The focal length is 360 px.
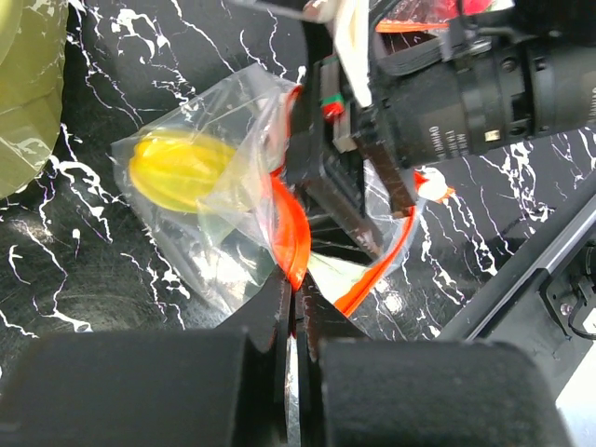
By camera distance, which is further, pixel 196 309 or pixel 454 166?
pixel 454 166

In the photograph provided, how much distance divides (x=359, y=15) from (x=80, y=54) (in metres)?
0.237

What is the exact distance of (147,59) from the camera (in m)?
0.287

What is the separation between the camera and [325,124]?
0.471 ft

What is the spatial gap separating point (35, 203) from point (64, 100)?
7.8cm

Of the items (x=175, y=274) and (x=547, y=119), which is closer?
(x=547, y=119)

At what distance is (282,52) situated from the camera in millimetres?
334

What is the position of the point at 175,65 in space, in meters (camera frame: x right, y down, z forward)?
(-0.101, -0.132, 0.295)

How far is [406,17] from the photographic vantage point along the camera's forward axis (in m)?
0.350

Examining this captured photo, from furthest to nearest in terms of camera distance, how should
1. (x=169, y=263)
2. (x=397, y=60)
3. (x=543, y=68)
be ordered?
(x=169, y=263), (x=397, y=60), (x=543, y=68)

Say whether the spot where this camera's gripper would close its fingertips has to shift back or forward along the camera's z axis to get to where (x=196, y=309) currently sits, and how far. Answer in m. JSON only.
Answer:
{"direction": "forward", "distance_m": 0.130}

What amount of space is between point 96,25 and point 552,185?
1.718ft

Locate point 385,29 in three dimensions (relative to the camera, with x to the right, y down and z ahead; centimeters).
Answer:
(8.2, -19.0, 34.6)

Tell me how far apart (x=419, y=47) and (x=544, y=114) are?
60 millimetres

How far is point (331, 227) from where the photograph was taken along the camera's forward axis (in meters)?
0.196

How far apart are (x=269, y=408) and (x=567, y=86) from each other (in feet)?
0.510

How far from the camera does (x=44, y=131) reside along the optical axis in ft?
0.717

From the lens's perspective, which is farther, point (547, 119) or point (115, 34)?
point (115, 34)

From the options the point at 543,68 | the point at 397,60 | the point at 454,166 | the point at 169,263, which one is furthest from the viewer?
the point at 454,166

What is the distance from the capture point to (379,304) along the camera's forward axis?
342 millimetres

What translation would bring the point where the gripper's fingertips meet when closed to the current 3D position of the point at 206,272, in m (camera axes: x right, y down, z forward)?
(-0.069, 0.015, 0.127)

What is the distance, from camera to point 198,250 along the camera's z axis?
274 mm

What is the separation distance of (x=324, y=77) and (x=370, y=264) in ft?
0.335

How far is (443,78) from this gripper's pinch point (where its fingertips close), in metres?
0.103

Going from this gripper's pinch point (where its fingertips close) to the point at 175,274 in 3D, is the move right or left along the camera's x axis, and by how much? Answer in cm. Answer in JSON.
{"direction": "left", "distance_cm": 9.3}

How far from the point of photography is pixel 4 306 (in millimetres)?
234

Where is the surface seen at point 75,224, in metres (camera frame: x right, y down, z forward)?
(-0.159, -0.001, 0.255)
